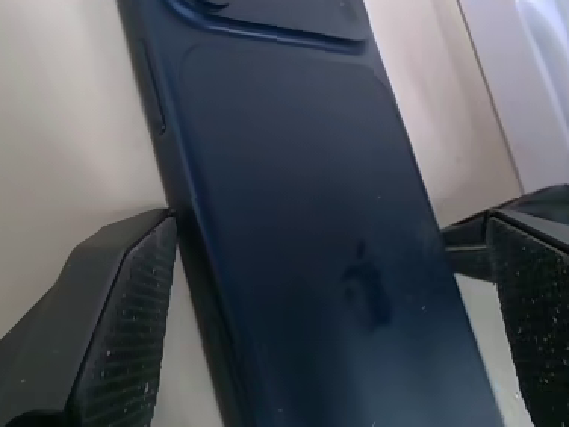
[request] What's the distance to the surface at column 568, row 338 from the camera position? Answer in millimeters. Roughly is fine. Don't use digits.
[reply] seventy-six millimetres
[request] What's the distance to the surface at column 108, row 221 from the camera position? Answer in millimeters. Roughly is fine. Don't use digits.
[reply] one hundred four millimetres
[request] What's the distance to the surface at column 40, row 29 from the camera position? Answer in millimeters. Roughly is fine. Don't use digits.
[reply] one hundred six millimetres
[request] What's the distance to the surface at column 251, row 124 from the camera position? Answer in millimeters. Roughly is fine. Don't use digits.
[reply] one hundred twenty-two millimetres
